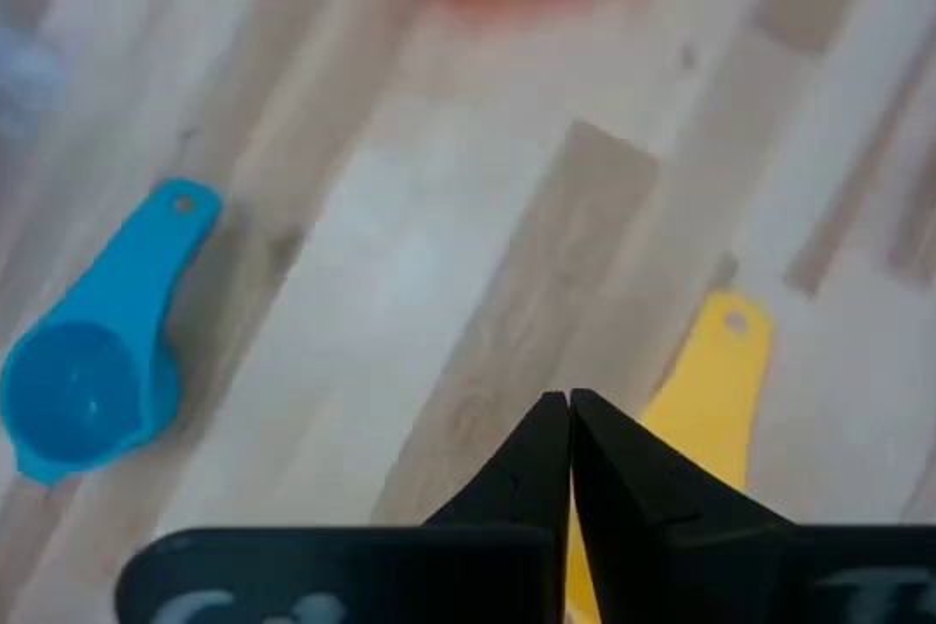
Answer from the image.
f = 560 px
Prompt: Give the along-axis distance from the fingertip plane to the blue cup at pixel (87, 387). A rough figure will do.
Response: Close to 14 cm.

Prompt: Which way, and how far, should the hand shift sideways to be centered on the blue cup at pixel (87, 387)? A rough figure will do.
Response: 21 cm to the left to line up with the blue cup at pixel (87, 387).

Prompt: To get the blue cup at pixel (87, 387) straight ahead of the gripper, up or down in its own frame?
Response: In the tool frame, pointing straight at the blue cup at pixel (87, 387) requires the gripper to move down.

